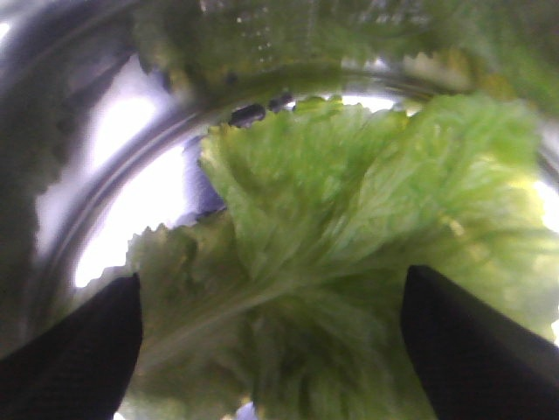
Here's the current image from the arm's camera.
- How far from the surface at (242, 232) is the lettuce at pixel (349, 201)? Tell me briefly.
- Somewhere around 33 mm.
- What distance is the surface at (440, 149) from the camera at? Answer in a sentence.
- That's 127 mm.
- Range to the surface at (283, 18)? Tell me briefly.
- Approximately 122 mm.
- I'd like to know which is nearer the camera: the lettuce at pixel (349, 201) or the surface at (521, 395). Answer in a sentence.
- The surface at (521, 395) is nearer.
